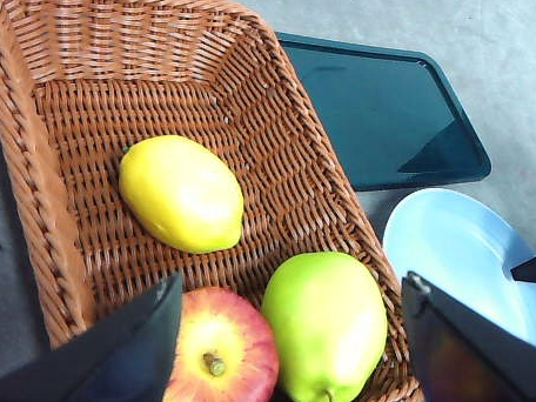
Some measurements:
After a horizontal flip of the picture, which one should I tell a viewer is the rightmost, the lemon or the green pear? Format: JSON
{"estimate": "the lemon"}
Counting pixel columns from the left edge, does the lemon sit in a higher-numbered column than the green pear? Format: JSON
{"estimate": "no"}
